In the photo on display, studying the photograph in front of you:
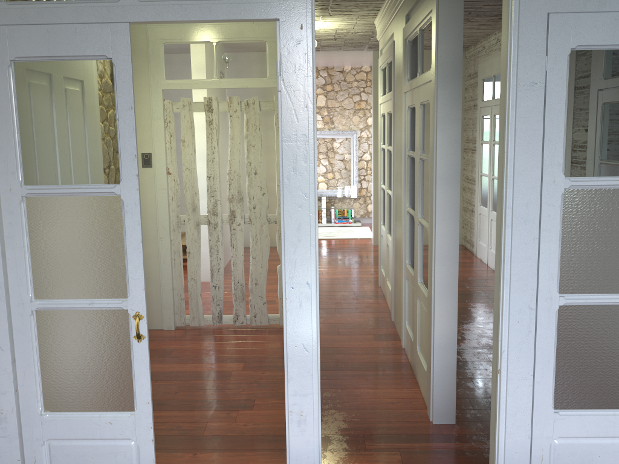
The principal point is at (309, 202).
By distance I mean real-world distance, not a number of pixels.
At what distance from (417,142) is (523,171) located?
6.03ft

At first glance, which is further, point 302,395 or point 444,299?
point 444,299

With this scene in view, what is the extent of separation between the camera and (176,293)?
494 cm

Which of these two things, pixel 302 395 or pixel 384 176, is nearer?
pixel 302 395

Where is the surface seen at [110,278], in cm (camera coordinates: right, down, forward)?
(-74, 29, 199)

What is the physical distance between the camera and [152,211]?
15.8 feet

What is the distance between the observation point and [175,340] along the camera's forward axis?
469 cm

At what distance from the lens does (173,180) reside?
4.81 m

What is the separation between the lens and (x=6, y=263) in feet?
6.49

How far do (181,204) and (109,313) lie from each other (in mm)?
6541

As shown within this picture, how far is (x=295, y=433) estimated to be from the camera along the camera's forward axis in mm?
2031

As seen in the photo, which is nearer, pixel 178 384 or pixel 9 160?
pixel 9 160

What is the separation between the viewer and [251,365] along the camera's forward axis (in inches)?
164

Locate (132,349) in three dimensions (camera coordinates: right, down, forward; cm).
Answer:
(-67, 56, 202)

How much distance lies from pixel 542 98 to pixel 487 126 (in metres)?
5.44

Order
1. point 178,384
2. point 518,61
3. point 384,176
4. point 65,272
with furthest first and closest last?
point 384,176, point 178,384, point 65,272, point 518,61

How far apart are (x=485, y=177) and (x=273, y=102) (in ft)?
12.0

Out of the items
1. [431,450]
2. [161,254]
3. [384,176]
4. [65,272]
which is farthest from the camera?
[384,176]

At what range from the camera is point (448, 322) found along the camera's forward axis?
3.20 m

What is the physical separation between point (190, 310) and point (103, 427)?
9.62ft

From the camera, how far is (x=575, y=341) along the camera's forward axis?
199 centimetres

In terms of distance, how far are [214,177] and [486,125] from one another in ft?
13.1

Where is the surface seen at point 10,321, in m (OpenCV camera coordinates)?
(-1.13, 0.45, 2.02)
